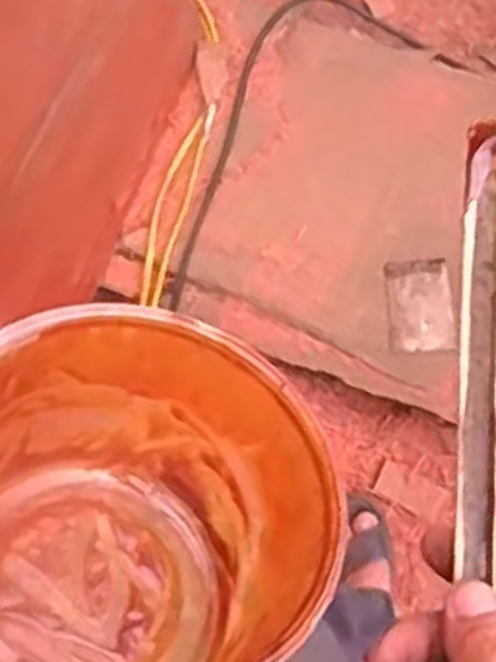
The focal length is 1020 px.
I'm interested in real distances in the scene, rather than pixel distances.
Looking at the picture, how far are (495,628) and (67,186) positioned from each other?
0.860 metres

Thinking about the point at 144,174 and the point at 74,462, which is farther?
the point at 144,174

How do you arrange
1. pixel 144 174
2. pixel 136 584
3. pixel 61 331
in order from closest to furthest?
pixel 61 331 → pixel 136 584 → pixel 144 174

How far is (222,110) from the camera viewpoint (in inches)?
52.19

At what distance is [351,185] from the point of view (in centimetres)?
128.5

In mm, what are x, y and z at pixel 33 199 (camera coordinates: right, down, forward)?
(-219, -136, 1065)

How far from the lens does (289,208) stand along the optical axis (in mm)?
1297

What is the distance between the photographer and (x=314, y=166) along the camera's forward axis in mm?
1304

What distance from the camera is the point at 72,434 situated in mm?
345

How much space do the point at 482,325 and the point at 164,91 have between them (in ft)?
3.062

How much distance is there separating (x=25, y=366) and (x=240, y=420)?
0.069 metres

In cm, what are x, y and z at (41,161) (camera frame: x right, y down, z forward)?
(-20.8, -17.2, 104.8)

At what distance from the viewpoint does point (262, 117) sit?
1324 mm

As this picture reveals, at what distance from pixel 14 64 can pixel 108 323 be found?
685 mm

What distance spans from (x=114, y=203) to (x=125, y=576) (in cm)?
97.5

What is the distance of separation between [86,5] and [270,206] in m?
0.382

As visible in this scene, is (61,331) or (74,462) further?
(74,462)

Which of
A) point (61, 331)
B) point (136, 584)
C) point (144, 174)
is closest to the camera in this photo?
point (61, 331)

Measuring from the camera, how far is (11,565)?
0.329m

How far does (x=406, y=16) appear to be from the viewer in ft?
4.764

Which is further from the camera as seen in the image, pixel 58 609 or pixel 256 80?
pixel 256 80

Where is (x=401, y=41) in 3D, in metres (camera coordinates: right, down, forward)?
(0.221, -0.418, 1.446)

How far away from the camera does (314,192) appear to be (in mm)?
1293
